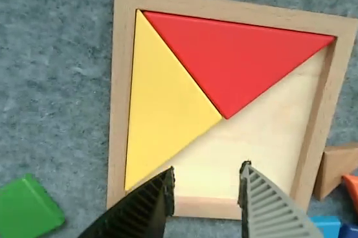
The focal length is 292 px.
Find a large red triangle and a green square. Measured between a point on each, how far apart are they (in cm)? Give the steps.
Large red triangle: at (241, 53), depth: about 14.9 cm
Green square: at (21, 209), depth: about 16.8 cm
Gap across the image: about 14.9 cm
Depth gap = 16.8 - 14.9 = 1.9 cm
Distance = sqrt(gap across the image^2 + depth gap^2) = sqrt(14.9^2 + 1.9^2) = 15.0 cm
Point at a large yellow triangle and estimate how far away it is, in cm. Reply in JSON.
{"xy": [160, 108], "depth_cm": 15.6}
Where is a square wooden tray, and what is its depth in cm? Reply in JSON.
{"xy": [122, 95], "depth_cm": 15.3}
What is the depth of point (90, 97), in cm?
16.1
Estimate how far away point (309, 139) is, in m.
0.169
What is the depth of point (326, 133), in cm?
16.7
